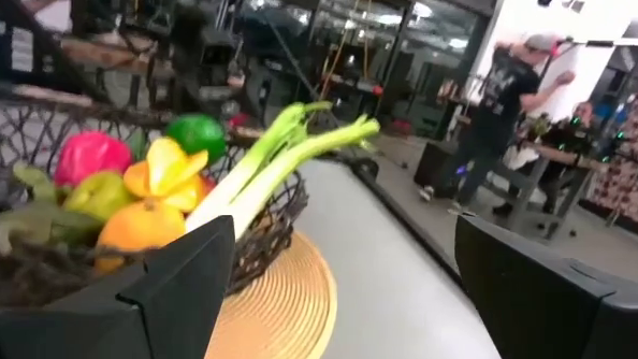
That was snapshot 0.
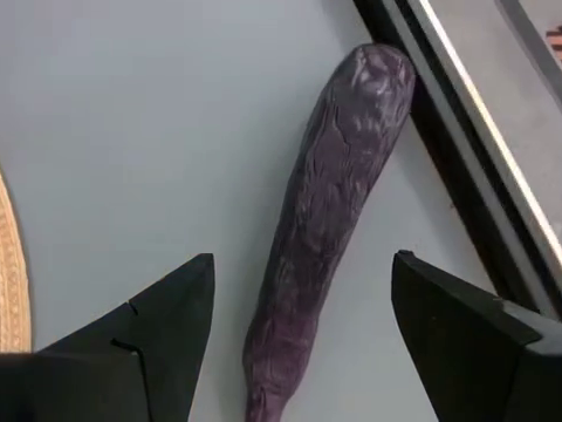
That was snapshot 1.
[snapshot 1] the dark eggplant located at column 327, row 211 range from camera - 140 mm
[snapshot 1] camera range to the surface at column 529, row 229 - 161 mm
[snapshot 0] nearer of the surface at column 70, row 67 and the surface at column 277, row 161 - The surface at column 277, row 161
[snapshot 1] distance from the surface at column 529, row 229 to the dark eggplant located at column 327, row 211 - 91 mm
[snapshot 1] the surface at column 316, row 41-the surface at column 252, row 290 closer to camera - The surface at column 252, row 290
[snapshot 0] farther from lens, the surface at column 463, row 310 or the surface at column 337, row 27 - The surface at column 337, row 27
